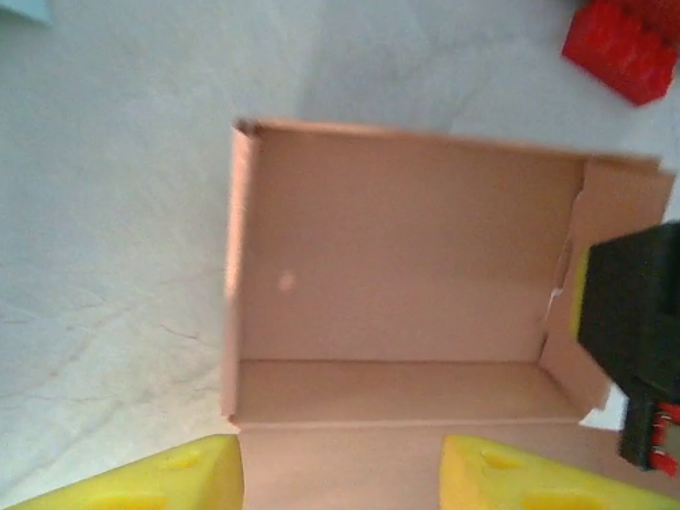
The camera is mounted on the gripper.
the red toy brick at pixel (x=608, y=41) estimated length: 6.6 centimetres
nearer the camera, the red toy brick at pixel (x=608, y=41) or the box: the box
